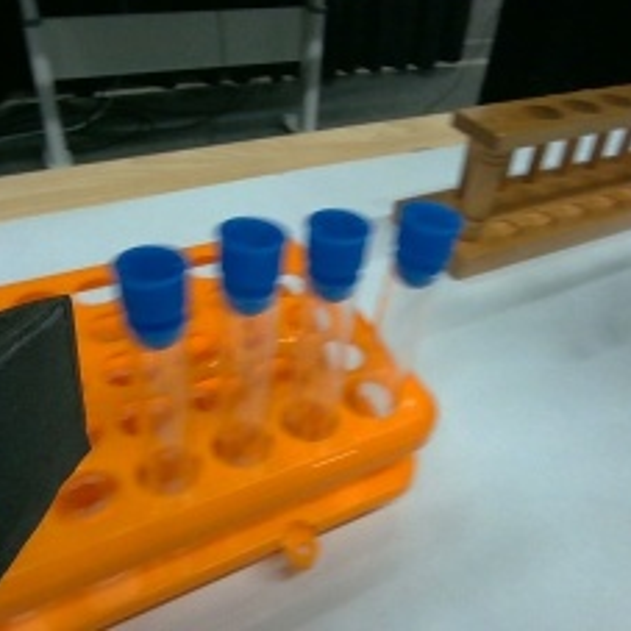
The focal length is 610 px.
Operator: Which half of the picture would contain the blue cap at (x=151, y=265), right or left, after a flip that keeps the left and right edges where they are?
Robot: left
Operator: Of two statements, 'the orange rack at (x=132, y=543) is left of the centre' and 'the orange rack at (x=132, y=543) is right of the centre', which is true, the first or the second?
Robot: the first
